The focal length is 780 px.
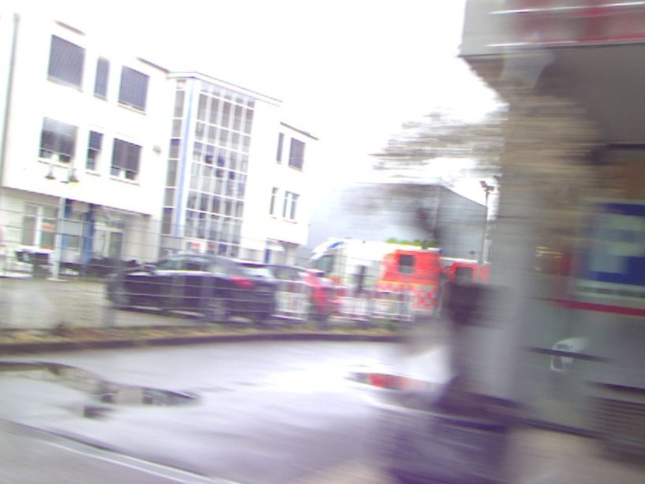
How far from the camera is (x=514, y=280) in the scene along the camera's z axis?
6.10m

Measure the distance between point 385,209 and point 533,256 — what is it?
180 centimetres

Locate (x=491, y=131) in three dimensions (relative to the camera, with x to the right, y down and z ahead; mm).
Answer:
(1043, -657, 5017)

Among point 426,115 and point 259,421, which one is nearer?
point 426,115

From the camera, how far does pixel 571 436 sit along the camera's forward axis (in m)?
8.28

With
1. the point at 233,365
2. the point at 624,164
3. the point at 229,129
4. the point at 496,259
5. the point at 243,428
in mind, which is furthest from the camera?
the point at 229,129

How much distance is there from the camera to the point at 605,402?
23.6 feet

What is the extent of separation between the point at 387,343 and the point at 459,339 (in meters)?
15.5

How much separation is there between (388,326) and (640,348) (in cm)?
1487

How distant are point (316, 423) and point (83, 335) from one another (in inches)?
207

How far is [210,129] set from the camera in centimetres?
4186

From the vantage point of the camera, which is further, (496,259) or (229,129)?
(229,129)

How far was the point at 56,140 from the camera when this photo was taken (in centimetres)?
3194

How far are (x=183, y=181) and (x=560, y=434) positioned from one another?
30205mm

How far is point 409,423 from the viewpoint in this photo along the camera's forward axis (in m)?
5.20

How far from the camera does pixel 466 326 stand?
528cm

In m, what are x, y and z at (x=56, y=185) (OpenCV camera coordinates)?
(-10.99, -2.22, 31.83)

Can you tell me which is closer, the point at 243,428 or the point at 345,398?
the point at 243,428

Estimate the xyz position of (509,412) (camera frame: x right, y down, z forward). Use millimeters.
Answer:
(1365, 1206, 5766)

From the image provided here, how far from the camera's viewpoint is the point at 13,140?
2989cm

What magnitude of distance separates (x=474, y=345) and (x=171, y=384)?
190 inches

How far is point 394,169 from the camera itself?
486cm

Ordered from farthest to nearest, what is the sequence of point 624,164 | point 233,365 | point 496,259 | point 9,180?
point 9,180, point 233,365, point 624,164, point 496,259
